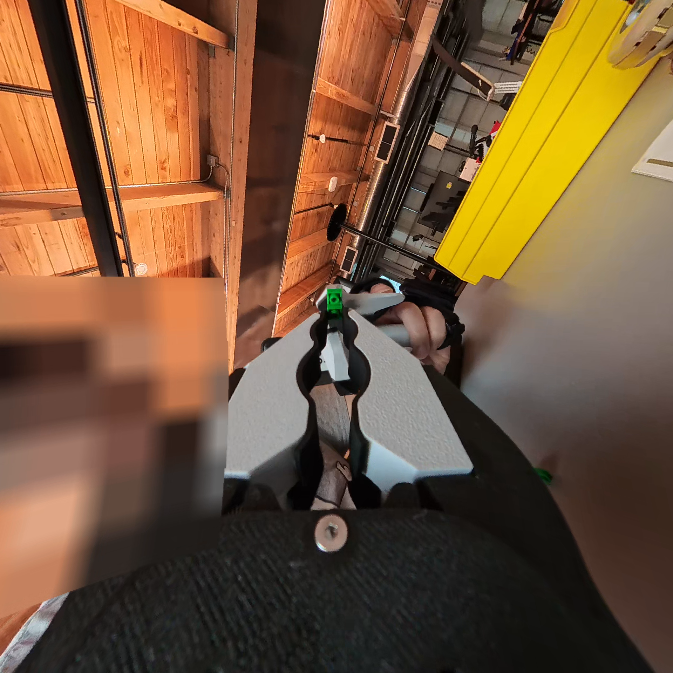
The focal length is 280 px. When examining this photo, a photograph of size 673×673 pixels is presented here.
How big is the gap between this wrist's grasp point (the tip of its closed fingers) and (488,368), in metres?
0.219

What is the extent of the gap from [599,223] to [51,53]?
253.7cm

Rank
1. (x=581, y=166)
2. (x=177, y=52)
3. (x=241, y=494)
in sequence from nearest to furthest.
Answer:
(x=241, y=494) < (x=581, y=166) < (x=177, y=52)

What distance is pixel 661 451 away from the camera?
10.0 centimetres

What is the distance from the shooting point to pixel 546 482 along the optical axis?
142 millimetres

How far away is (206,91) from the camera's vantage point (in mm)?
2736

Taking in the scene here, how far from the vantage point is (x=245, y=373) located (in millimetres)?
93

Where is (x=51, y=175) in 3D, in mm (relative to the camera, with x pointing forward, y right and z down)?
(2007, -2024, -1147)

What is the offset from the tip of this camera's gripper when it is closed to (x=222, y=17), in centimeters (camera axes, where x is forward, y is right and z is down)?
(225.6, -97.5, -270.7)

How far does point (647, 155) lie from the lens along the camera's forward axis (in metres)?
0.199

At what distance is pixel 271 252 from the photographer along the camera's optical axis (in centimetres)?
349.1

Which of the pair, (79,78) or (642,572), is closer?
(642,572)

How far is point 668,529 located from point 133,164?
3359mm

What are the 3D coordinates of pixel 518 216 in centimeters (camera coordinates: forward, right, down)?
(36.6, 23.6, -15.6)

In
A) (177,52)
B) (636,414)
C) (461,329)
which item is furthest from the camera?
(177,52)

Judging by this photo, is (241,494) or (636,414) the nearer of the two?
(241,494)

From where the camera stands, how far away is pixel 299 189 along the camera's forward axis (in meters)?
4.465

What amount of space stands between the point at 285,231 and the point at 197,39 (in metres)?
1.710

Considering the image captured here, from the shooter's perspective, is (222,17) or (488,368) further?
(222,17)

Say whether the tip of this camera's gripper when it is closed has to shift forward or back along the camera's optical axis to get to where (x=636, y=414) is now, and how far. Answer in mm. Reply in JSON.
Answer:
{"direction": "back", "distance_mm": 37}

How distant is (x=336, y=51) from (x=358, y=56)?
28.77 inches

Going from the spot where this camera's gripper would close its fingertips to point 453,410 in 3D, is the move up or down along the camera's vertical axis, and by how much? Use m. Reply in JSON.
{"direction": "down", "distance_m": 0.034}

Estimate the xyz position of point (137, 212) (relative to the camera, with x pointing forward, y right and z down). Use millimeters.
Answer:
(2654, -1870, -1165)

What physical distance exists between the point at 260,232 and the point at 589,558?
3687 millimetres

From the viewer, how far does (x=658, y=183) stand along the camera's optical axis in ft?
0.574

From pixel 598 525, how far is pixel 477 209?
372mm

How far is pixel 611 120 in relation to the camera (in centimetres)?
29.3
